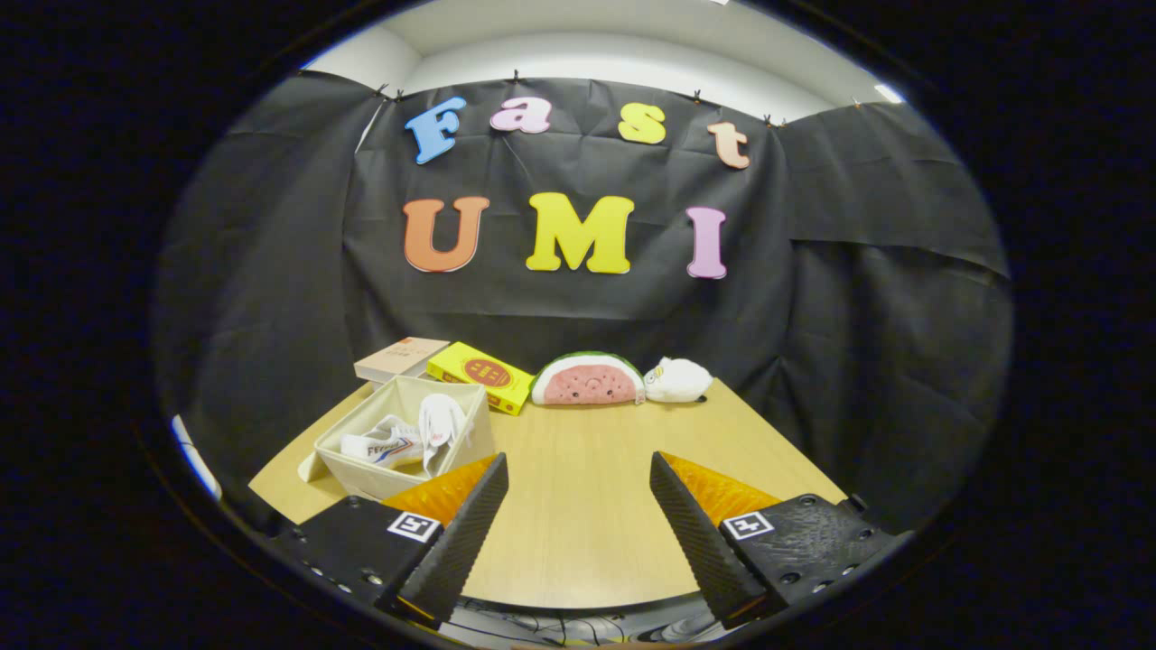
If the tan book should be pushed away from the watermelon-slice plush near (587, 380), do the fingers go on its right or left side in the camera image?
right
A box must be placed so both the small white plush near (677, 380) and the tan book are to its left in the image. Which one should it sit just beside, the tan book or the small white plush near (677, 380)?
the small white plush
